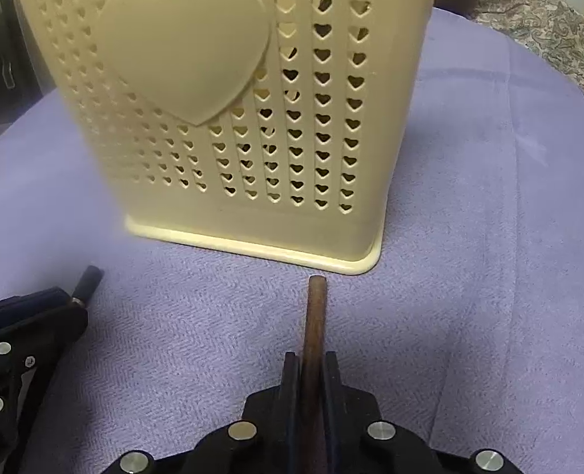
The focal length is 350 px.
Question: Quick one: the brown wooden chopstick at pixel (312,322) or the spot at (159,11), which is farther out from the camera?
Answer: the brown wooden chopstick at pixel (312,322)

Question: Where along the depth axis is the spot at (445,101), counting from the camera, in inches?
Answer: 9.9 inches

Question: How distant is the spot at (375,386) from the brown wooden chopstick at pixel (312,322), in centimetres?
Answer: 3.5 centimetres

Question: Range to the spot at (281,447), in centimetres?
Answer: 6.8 centimetres

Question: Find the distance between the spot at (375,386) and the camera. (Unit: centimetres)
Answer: 11.9 centimetres

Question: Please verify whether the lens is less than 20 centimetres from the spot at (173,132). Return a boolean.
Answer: true

